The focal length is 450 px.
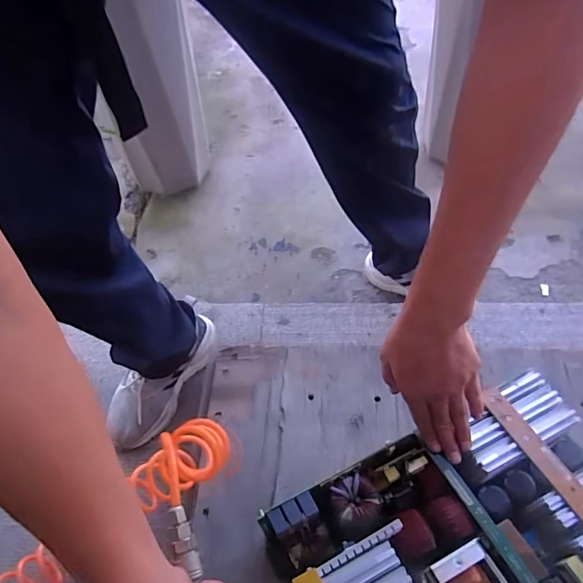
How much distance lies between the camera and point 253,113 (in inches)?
63.71

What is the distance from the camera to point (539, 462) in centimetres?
45.7

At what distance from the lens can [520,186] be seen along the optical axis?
33.1 cm

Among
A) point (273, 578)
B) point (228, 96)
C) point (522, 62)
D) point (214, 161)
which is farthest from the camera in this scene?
point (228, 96)

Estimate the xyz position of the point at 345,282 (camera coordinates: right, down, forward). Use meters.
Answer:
(0.128, -0.015, 1.086)

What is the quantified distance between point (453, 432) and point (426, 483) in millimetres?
111

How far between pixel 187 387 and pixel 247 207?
65.4cm

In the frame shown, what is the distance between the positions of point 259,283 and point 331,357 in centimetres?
45.6

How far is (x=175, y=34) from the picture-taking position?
1.10m

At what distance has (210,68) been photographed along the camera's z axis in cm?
185.0

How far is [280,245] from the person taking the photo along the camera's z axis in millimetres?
1186

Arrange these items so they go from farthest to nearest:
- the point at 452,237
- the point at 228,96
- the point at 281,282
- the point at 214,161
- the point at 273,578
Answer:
the point at 228,96
the point at 214,161
the point at 281,282
the point at 273,578
the point at 452,237

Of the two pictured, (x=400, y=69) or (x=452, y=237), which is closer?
(x=452, y=237)

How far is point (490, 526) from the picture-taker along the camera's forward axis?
1.365 ft

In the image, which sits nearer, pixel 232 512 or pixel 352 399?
pixel 232 512

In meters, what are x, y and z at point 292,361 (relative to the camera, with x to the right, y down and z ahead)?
(0.002, 0.111, 0.687)

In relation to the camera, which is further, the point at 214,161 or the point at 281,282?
the point at 214,161

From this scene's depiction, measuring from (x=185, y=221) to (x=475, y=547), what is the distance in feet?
3.62

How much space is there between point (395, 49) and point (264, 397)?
0.49 m

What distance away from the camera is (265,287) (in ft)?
3.60

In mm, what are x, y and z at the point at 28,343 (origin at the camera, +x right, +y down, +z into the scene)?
(-149, 31, 254)

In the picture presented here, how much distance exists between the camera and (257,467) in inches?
22.73

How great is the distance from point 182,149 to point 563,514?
1172 millimetres
